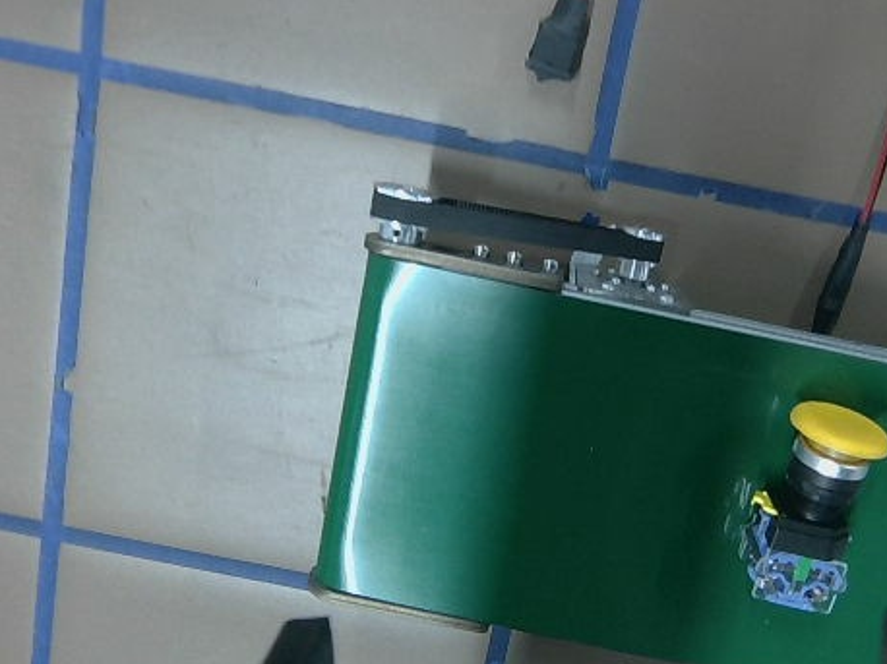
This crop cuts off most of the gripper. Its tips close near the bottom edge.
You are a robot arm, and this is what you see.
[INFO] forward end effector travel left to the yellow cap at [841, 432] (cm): 18.7
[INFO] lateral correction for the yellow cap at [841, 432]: right
